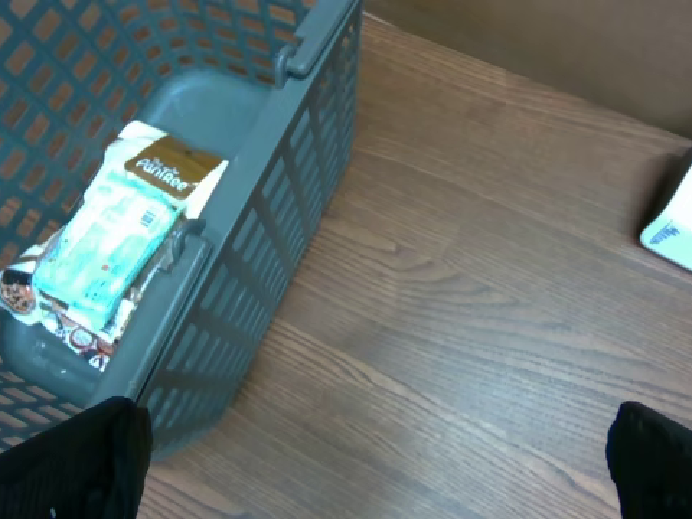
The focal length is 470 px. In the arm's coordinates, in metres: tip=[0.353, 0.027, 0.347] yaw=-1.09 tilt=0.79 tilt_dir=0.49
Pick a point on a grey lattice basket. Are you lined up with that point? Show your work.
Grey lattice basket: pixel (36, 72)
Spot straight below the gripper: (368, 422)
Error right in the image ≈ -0.276 m
Error up in the image ≈ 0.268 m
Image right, in the arm's axes = (cos(yaw), sin(yaw)) = (cos(-1.09), sin(-1.09)) = (0.462, -0.887)
Image up, in the arm's axes = (-sin(yaw), cos(yaw)) = (0.887, 0.462)
Move = error right * image right + error up * image up = -0.276 * (0.462, -0.887) + 0.268 * (0.887, 0.462) = (0.110, 0.369) m
New position = tip + move = (0.353, 0.027) + (0.110, 0.369) = (0.463, 0.396) m
Length of the move = sqrt(0.110^2 + 0.369^2) = 0.385 m
Lined up (within 0.02 m)? 0.385 >= 0.02, so no
